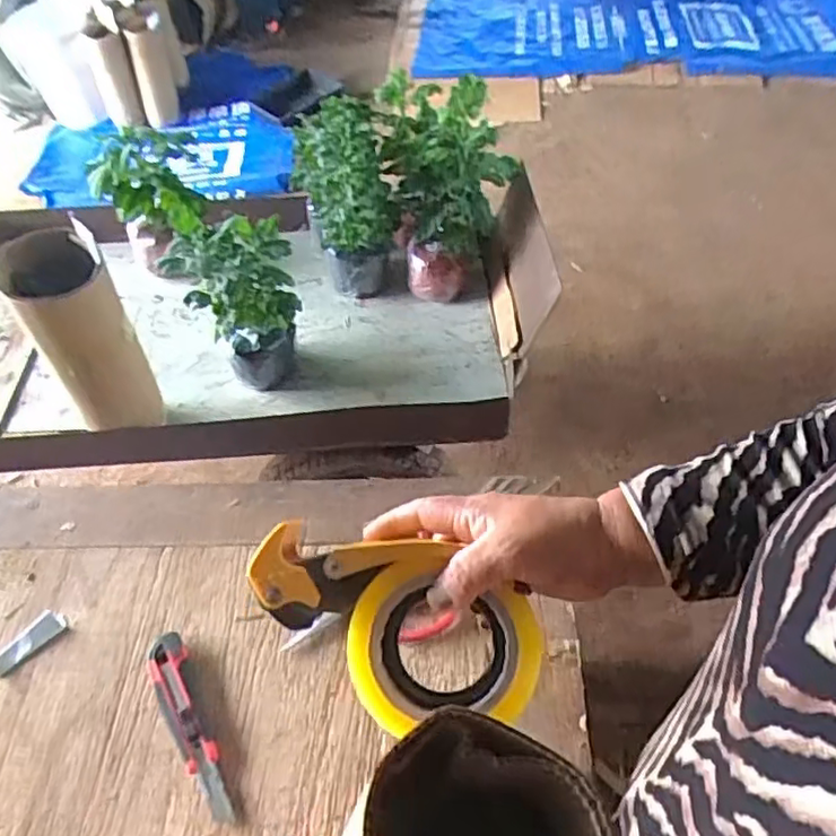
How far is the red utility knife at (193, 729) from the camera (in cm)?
67.5
